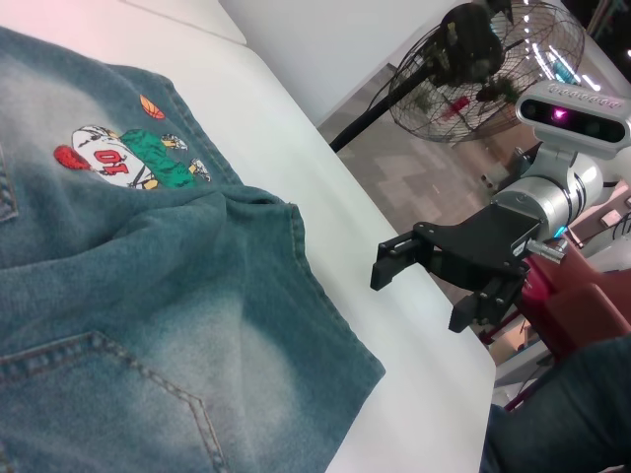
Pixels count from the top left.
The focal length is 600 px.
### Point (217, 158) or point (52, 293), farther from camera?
point (217, 158)

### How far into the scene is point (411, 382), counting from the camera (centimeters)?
about 56.5cm

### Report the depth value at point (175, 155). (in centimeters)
about 45.0cm

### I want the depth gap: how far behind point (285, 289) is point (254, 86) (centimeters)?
about 30.3cm

